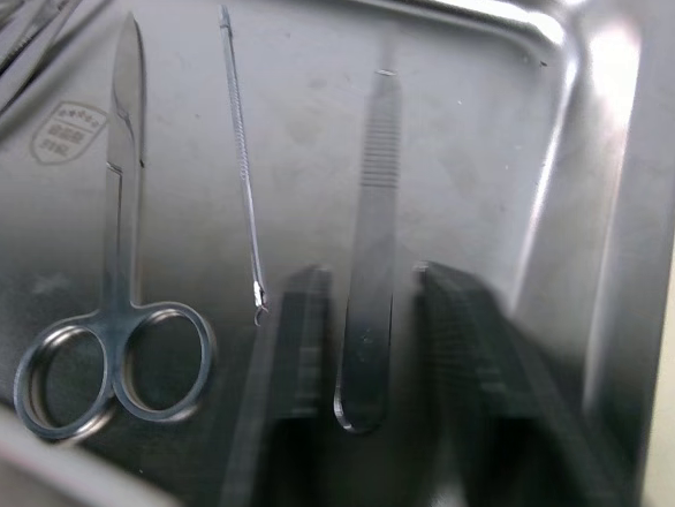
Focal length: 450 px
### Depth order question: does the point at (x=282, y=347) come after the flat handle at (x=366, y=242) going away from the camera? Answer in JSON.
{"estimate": false}

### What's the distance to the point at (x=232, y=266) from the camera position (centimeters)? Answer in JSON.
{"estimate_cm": 11.0}

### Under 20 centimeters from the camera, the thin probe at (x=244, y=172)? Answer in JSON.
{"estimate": true}

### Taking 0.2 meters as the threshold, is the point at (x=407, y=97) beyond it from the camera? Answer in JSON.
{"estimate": false}

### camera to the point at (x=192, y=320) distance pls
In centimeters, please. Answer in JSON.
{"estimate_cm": 10.5}

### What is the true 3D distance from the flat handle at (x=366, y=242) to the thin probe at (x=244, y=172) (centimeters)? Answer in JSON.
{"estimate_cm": 3.9}

